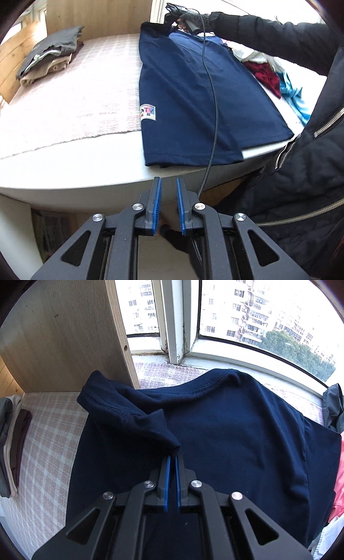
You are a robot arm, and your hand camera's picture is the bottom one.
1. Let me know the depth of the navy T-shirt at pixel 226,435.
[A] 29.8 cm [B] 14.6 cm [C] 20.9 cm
B
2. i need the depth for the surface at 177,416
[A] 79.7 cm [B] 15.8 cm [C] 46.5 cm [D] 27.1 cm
B
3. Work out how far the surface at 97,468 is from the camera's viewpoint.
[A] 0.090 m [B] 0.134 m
B
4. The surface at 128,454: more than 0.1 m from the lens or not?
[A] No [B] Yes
B
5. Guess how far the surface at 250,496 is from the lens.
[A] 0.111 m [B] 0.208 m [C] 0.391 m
A
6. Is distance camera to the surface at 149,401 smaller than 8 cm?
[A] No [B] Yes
A
